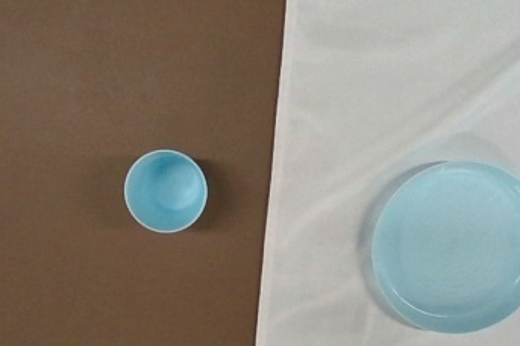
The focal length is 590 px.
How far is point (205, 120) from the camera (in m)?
0.615
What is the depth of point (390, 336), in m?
0.650
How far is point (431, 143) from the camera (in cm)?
61.3
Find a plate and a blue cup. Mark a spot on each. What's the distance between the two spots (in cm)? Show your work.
Plate: at (461, 232), depth ~ 62.4 cm
Blue cup: at (164, 181), depth ~ 61.9 cm
Difference in the image plane ~ 32.0 cm
Depth difference = 62.4 - 61.9 = 0.5 cm
Total distance = sqrt(difference in the image plane**2 + depth difference**2) = sqrt(32.0**2 + 0.5**2) = 32.0 cm
